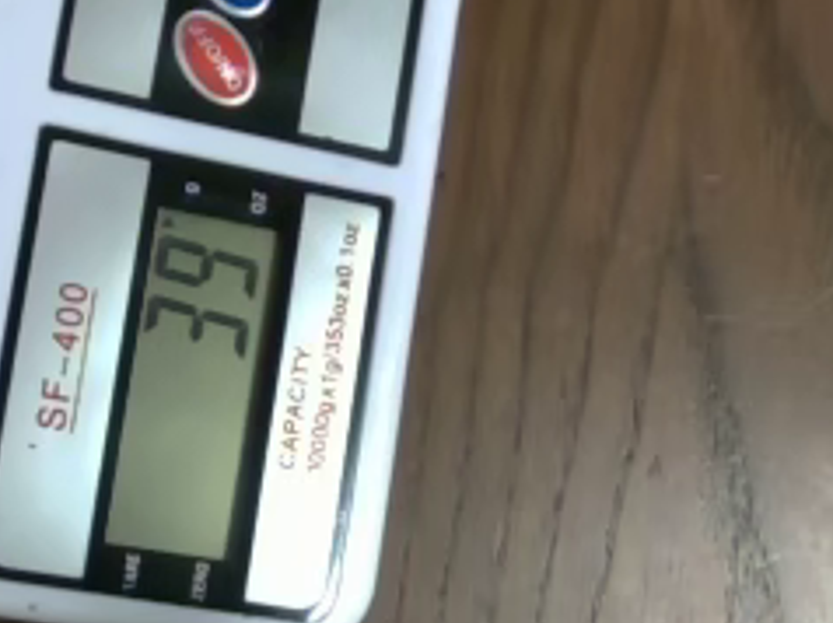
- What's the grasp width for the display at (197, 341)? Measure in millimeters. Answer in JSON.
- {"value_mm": 19}
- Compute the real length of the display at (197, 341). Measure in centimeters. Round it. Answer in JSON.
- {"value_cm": 5}
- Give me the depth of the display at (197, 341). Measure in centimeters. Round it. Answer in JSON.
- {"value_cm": 17}
